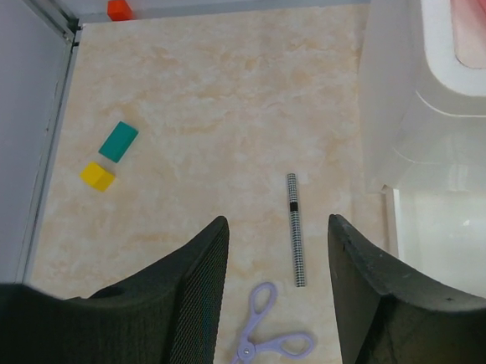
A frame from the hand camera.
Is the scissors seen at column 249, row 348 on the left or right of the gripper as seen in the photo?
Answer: left
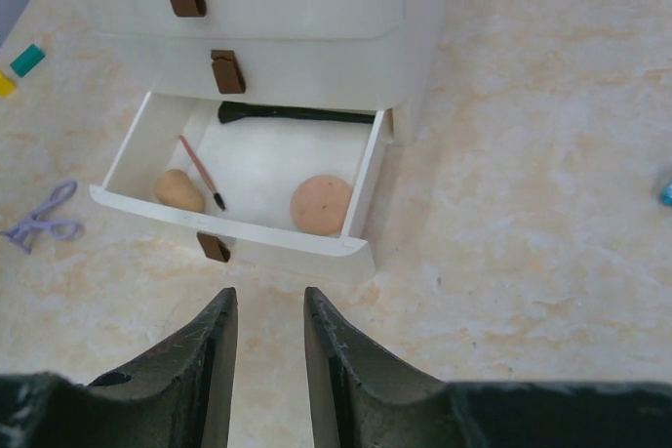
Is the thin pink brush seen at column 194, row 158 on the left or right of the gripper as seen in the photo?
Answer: left
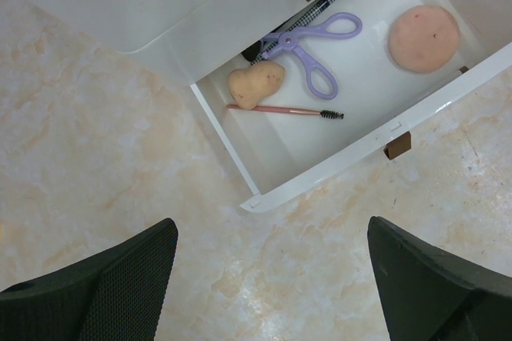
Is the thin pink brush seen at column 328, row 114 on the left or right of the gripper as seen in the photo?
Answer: right
